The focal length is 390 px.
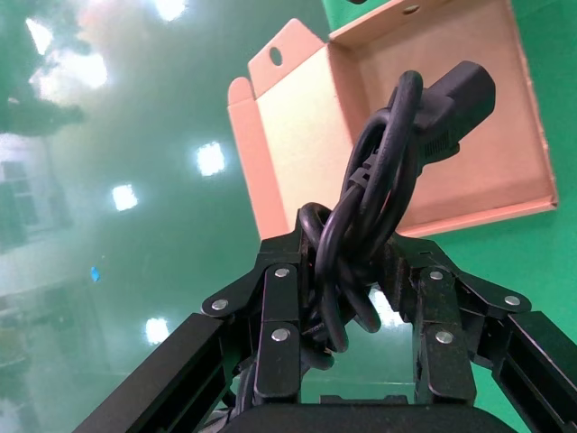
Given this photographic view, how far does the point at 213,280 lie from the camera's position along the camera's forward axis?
66.2 centimetres

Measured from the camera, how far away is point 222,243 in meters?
0.63

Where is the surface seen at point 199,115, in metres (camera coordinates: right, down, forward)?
(-0.133, -0.153, 0.607)

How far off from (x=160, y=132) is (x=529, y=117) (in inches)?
21.34

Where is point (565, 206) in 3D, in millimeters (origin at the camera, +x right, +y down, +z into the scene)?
(255, -10, 339)

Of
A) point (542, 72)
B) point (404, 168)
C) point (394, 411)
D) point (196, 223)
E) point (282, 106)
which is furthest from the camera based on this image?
point (196, 223)

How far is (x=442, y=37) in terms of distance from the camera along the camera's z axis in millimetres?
386

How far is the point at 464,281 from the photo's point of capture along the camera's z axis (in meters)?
0.12

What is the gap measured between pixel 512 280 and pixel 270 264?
13.47 inches

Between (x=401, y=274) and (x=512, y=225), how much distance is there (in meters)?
0.30

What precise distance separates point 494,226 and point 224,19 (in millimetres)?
441

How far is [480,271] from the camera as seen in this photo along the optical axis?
39.3 centimetres

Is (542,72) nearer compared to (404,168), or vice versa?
(404,168)

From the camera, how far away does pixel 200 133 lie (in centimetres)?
61.4

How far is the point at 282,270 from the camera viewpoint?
12.4 cm

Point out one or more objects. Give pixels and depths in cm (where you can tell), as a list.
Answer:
- thick black bundled power cord (389, 172)
- box (496, 153): 37.1 cm

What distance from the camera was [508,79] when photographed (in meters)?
0.35
